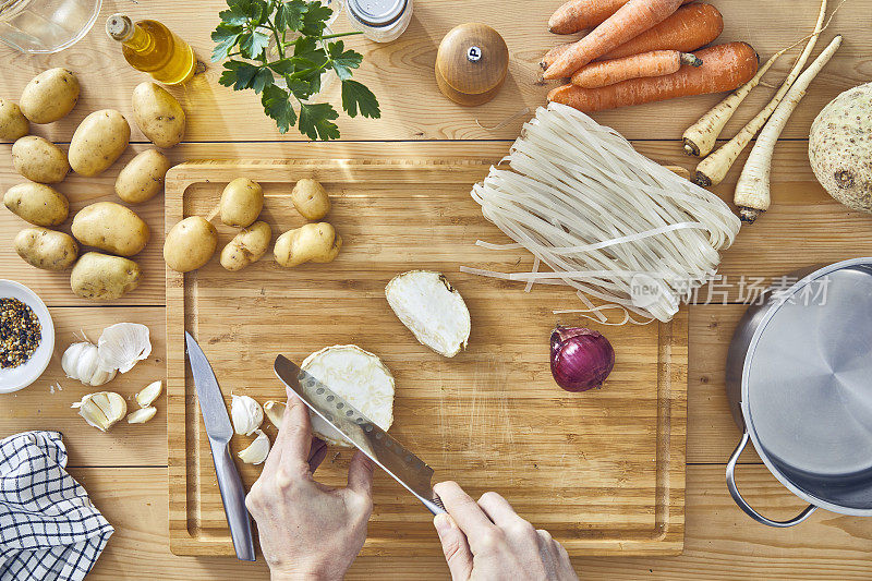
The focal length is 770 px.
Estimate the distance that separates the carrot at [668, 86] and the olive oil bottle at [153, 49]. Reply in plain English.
They're about 0.433 m apart.

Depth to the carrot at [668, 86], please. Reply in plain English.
I'd estimate 0.660 m.

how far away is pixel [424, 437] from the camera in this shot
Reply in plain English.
I'd say 0.674 m.

